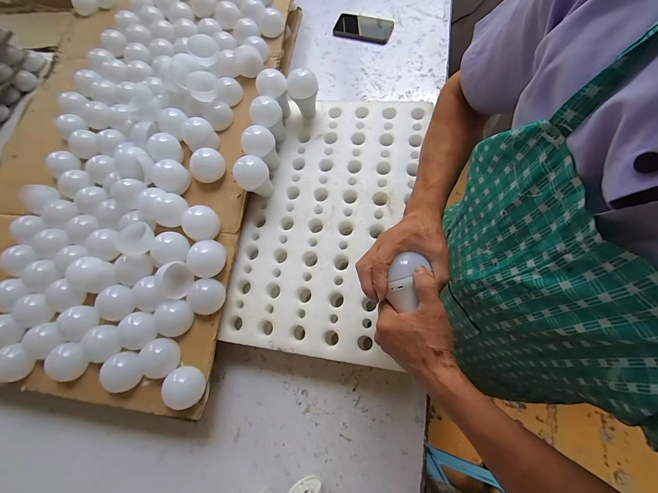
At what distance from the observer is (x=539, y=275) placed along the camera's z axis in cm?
24.7

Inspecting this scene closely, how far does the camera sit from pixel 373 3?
2.855 feet

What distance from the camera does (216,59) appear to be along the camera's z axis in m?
0.664

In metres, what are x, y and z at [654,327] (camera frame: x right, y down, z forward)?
(0.210, 0.053, 0.184)

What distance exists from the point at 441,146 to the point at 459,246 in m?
0.146

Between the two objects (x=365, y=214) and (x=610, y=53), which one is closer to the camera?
(x=610, y=53)

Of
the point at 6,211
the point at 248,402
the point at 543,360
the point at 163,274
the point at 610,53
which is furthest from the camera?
the point at 6,211

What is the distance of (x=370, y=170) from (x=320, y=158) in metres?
0.113

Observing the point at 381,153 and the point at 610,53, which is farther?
the point at 381,153

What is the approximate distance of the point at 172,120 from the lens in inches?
24.22

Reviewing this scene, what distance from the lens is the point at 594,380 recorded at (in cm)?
24.7

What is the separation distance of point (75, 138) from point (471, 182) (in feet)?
2.753

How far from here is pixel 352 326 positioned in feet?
1.684

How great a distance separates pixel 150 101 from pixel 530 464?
81.8 centimetres

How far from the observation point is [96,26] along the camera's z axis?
33.97 inches

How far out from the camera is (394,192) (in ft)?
1.895

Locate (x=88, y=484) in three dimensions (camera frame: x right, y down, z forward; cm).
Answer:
(-47.3, 47.0, 56.3)

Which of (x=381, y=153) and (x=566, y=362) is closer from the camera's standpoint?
(x=566, y=362)

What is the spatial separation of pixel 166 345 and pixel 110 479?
0.328 m

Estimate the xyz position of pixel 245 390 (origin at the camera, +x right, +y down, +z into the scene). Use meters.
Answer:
(-0.168, 0.289, 0.573)

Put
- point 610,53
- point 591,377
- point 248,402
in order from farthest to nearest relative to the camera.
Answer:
point 248,402, point 591,377, point 610,53

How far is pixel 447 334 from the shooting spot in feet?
0.956

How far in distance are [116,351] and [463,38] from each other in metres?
1.538
